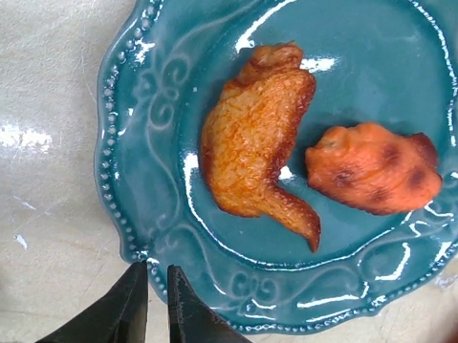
Would a leftward sideways sweep of the gripper, in the camera's view, be the direction that could clip the fried chicken wing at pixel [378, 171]? No
If this image is rotated 90 degrees clockwise, would the fried chicken wing end up above or below the gripper? Below
